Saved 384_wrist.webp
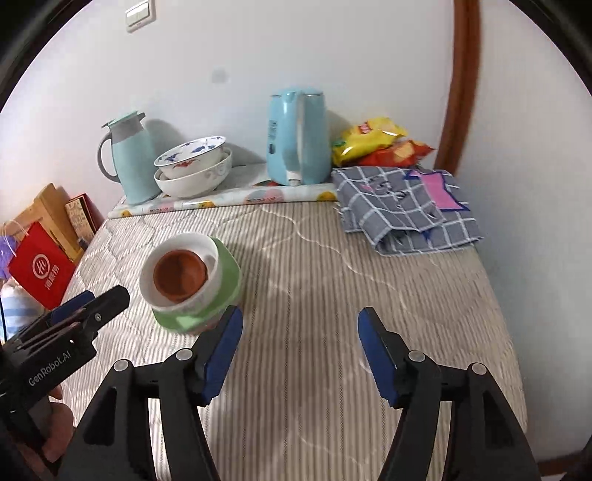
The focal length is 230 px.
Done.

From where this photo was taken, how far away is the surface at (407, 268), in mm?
around 335 millimeters

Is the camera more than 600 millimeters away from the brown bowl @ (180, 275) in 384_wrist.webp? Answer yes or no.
no

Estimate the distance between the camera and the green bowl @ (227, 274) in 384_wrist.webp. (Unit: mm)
around 279 millimeters

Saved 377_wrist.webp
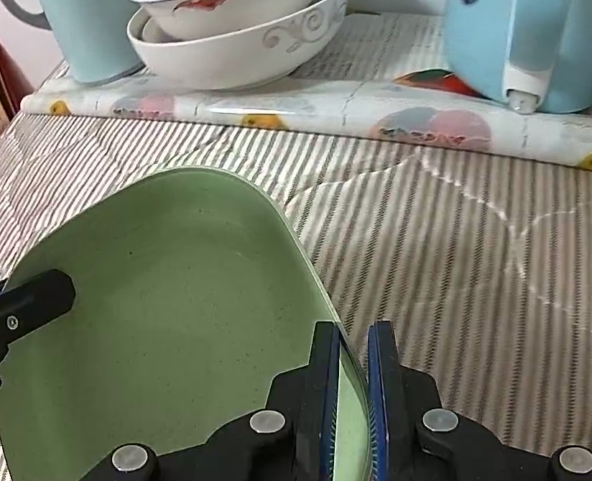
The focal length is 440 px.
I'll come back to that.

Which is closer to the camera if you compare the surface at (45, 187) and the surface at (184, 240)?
the surface at (184, 240)

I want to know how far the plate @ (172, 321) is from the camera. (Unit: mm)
around 169 millimeters

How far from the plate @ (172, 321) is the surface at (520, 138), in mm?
around 232 millimeters

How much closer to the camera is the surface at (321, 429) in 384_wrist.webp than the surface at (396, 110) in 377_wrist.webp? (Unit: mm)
86 millimeters

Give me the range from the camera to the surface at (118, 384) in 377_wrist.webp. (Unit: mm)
around 166 millimeters

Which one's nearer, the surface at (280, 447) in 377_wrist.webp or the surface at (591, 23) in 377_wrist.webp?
the surface at (280, 447) in 377_wrist.webp

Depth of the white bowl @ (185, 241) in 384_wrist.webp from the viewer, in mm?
around 292 millimeters

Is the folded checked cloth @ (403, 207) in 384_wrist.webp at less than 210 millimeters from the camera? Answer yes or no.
no

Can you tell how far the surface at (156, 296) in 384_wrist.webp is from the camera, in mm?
around 246 millimeters

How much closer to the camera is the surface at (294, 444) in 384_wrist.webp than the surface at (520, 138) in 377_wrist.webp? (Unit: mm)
68 millimeters

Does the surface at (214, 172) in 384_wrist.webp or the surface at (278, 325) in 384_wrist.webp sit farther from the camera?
the surface at (214, 172) in 384_wrist.webp

